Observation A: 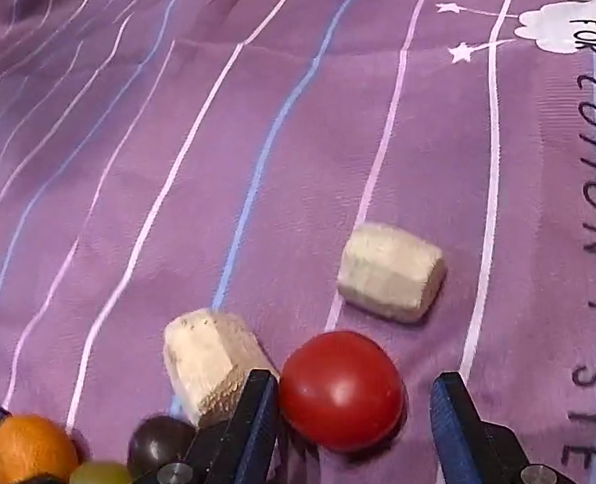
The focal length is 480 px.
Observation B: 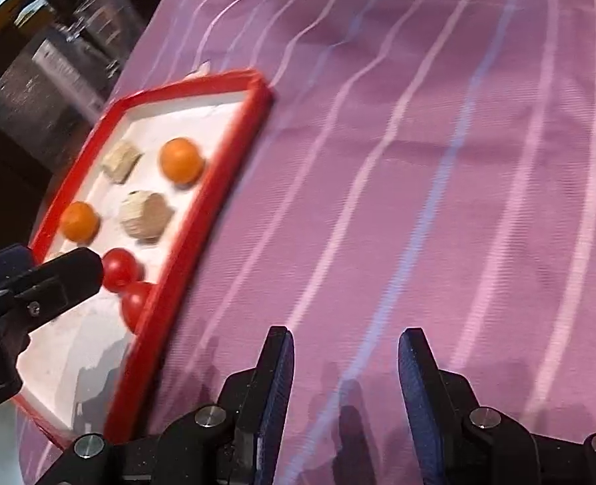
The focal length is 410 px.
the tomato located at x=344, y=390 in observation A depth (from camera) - 11.3 cm.
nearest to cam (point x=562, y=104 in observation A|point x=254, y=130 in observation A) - Point x=562, y=104 in observation A.
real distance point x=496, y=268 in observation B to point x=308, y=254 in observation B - 10.0 cm.
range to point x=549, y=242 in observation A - 13.6 cm.
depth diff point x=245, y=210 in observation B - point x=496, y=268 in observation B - 8.4 cm.
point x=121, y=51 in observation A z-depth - 30.0 cm.
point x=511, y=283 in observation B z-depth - 16.9 cm.
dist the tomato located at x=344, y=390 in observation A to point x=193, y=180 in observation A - 12.1 cm.
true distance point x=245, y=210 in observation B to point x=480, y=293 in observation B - 15.2 cm.
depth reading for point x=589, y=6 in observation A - 19.3 cm.
